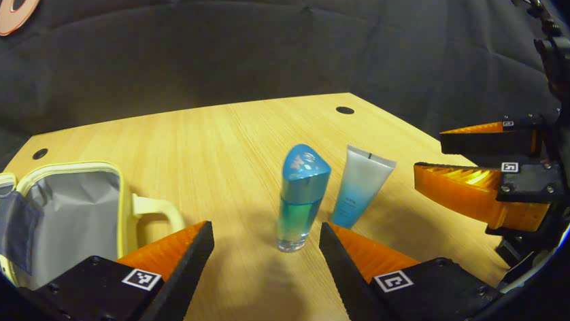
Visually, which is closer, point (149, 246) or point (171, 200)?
point (149, 246)

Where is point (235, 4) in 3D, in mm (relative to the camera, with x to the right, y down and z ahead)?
(-107, -398, 358)

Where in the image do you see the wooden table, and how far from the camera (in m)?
(242, 143), 0.408 m

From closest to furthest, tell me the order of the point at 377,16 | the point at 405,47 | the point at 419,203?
the point at 419,203
the point at 377,16
the point at 405,47

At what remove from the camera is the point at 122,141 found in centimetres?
36.4

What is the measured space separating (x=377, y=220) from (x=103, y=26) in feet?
2.111

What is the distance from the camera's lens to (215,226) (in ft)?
0.829

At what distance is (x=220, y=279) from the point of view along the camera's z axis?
19.2 centimetres

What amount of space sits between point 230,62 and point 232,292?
1.715 ft

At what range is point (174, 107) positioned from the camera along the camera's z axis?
48.5 cm

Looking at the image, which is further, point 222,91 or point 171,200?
point 222,91

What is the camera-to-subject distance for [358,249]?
0.111 meters

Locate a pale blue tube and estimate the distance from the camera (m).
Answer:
[361, 188], 0.200 m

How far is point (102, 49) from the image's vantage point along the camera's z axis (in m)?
0.273

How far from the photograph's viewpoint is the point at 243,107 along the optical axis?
0.547 meters

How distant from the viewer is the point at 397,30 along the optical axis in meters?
0.611

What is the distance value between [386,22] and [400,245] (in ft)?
2.593

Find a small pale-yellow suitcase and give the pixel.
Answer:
[65, 211]

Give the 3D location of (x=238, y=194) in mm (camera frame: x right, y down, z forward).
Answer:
(-66, 56, 301)

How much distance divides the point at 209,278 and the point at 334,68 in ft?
2.283

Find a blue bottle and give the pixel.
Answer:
(302,194)
